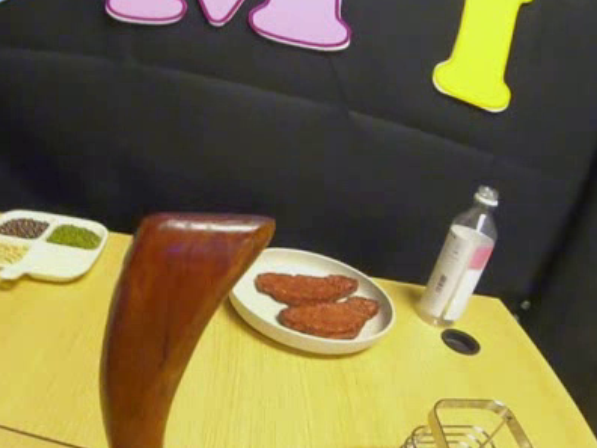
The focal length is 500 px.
**Question:** Is the spot at (546, 278) at a shallower depth than the spot at (333, 86)?
**Answer:** nope

**Question:** How far does the wooden spoon at (160, 331) lie from the point of view of this shot?
**Answer:** Looks like 8.6cm.

**Question:** Depth to the spot at (344, 293), please.
**Answer:** It's roughly 59.6cm from the lens.

**Question:** For this photo, is the spot at (0, 159) or the spot at (422, 444) closer to the camera?
**Answer:** The closer one is the spot at (422, 444).

**Question:** Depth of the spot at (293, 32) from the viewer?
**Answer:** The camera is 66.2cm from the spot at (293, 32).

**Question:** How far away does the spot at (39, 337) sit from the point where this was shot?
**Answer:** The depth is 37.8cm.

**Question:** How much distance lies between the wooden spoon at (160, 331) and the spot at (344, 293), point to point?
**Answer:** Around 52.2cm.

